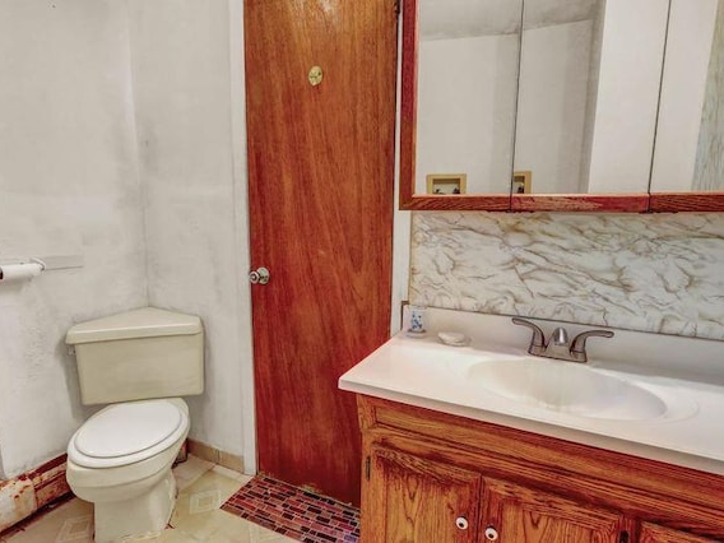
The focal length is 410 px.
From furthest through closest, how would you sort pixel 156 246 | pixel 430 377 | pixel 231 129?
pixel 156 246 > pixel 231 129 > pixel 430 377

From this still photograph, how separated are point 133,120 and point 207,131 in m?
0.47

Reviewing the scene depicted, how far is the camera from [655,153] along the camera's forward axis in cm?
104

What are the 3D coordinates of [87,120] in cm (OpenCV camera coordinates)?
(-118, -65, 178)

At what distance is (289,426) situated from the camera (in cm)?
178

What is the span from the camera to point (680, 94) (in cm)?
102

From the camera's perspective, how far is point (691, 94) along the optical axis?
101 cm

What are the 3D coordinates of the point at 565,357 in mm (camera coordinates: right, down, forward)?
(603, 255, 1184)

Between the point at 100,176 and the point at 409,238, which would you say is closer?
the point at 409,238

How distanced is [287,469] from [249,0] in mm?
1963

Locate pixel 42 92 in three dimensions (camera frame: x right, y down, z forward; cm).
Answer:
(-125, -70, 162)

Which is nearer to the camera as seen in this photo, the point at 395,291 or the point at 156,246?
the point at 395,291

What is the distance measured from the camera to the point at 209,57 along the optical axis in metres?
1.71

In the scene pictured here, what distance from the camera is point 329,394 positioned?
5.45ft

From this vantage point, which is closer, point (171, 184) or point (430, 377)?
point (430, 377)

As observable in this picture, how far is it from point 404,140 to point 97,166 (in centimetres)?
143

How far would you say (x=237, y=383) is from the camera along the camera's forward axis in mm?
1875

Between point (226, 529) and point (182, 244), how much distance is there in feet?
4.01

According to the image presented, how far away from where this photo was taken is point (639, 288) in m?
1.16

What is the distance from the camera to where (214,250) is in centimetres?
184

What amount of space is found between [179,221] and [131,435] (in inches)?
36.5

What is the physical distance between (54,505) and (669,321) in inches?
94.3

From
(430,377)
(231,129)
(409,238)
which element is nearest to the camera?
(430,377)
